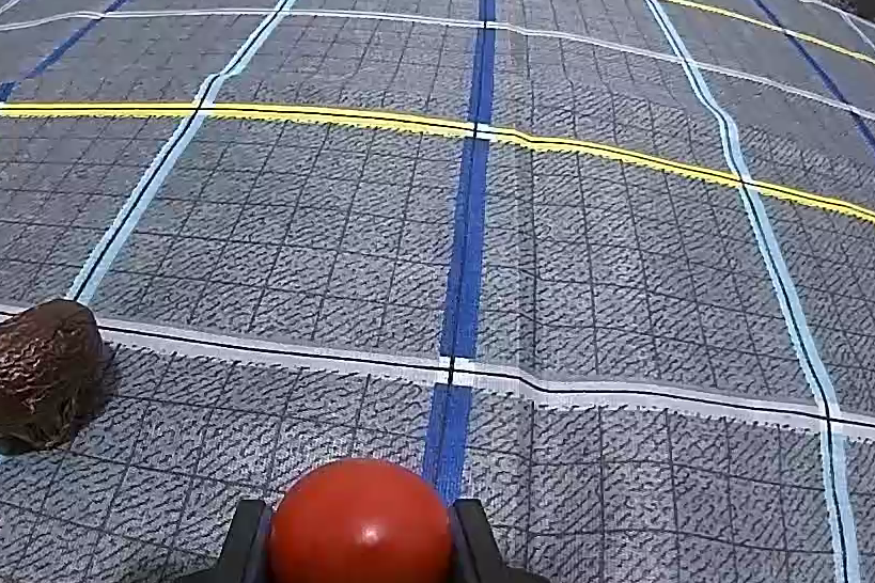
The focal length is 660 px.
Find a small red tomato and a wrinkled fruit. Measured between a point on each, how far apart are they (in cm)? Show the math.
Small red tomato: pixel (358, 546), depth ~ 10.0 cm
Wrinkled fruit: pixel (26, 387), depth ~ 12.6 cm
Offset across the image ~ 7.3 cm
Depth offset = 12.6 - 10.0 = 2.6 cm
Total distance = sqrt(offset across the image**2 + depth offset**2) = sqrt(7.3**2 + 2.6**2) = 7.7 cm
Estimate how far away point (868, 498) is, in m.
0.126
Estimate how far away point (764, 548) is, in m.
0.121
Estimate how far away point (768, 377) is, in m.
0.151
